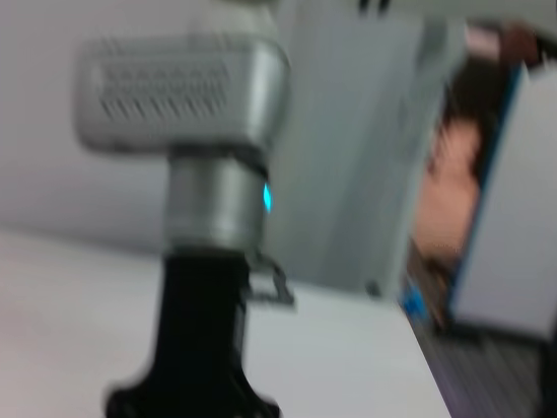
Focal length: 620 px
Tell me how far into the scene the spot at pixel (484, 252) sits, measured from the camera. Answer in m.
Approximately 2.051m
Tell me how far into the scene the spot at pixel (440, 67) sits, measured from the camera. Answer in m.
Approximately 0.784m
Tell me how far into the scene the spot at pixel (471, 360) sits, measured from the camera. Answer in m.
Approximately 2.129m
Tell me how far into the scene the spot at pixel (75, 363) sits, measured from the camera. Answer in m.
Approximately 0.507m
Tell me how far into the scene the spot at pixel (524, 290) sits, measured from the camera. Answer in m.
Approximately 2.115m
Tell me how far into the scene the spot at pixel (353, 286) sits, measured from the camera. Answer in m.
Approximately 0.858m
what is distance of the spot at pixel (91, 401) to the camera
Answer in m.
Approximately 0.470m
